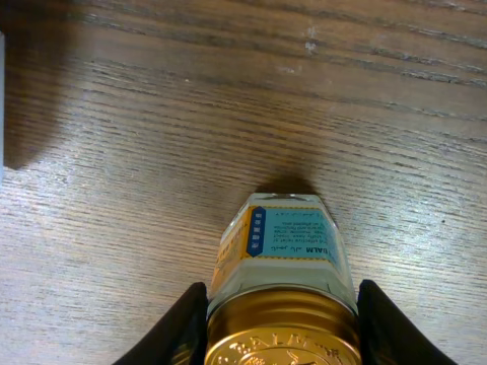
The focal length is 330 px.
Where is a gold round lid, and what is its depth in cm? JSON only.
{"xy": [280, 325], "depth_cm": 7.1}
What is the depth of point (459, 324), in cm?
15.5
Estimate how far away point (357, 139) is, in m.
0.102
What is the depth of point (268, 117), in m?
0.098
